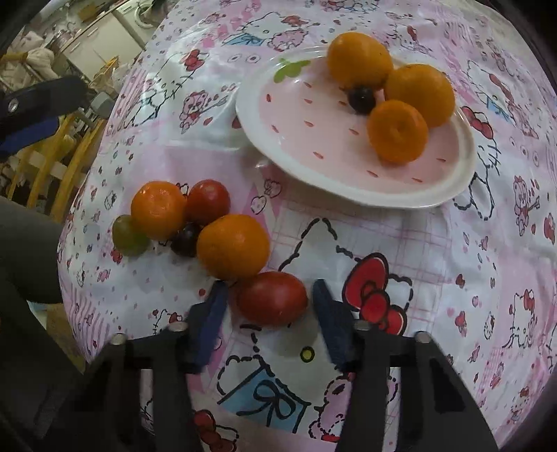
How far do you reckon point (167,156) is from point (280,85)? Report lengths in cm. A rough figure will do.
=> 12 centimeters
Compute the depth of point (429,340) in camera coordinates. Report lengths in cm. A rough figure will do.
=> 6 centimeters
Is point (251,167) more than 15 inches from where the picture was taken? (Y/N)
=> N
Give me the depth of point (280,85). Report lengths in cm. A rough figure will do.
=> 16 centimeters
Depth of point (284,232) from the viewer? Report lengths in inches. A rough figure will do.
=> 5 inches
